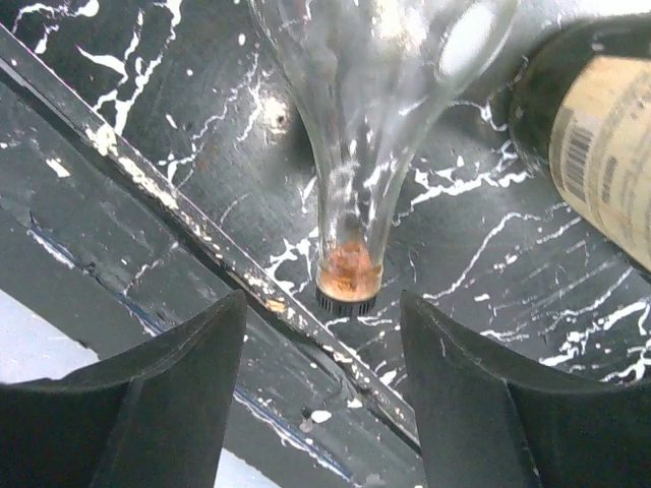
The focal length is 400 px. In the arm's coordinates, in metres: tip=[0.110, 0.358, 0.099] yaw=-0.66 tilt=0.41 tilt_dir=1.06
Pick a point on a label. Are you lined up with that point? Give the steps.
Label: pixel (600, 147)
Where the gripper would land: (326, 264)
Gap right in the image ~ 0.082 m
Gap up in the image ~ 0.059 m
Image right, in the arm's axes = (cos(yaw), sin(yaw)) = (cos(-0.66), sin(-0.66)) = (0.790, -0.613)
Image up, in the arm's axes = (-sin(yaw), cos(yaw)) = (0.613, 0.790)
Move = gap right * image right + gap up * image up = 0.082 * (0.790, -0.613) + 0.059 * (0.613, 0.790) = (0.101, -0.004) m
Target = tip + move = (0.110, 0.358) + (0.101, -0.004) = (0.211, 0.354) m
Distance to move = sqrt(0.101**2 + (-0.004)**2) = 0.101 m
Lined up (within 0.02 m)? 0.101 >= 0.02, so no
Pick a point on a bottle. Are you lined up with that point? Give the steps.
Bottle: pixel (580, 112)
Where the gripper would land: (326, 264)
Gap right in the image ~ 0.083 m
Gap up in the image ~ 0.067 m
Image right, in the arm's axes = (cos(yaw), sin(yaw)) = (cos(-0.66), sin(-0.66)) = (0.790, -0.613)
Image up, in the arm's axes = (-sin(yaw), cos(yaw)) = (0.613, 0.790)
Move = gap right * image right + gap up * image up = 0.083 * (0.790, -0.613) + 0.067 * (0.613, 0.790) = (0.107, 0.002) m
Target = tip + move = (0.110, 0.358) + (0.107, 0.002) = (0.217, 0.360) m
Distance to move = sqrt(0.107**2 + 0.002**2) = 0.107 m
Lined up (within 0.02 m)? 0.107 >= 0.02, so no
